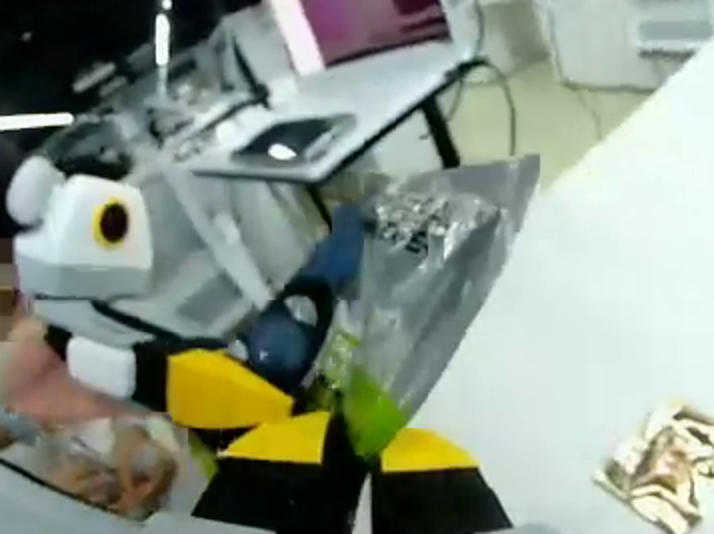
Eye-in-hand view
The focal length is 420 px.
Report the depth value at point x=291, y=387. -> 15.8 centimetres
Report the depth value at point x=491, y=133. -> 250.2 centimetres
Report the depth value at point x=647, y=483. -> 15.2 centimetres
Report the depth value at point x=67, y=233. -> 17.3 centimetres
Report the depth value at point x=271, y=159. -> 40.5 centimetres
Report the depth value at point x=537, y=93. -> 271.6 centimetres
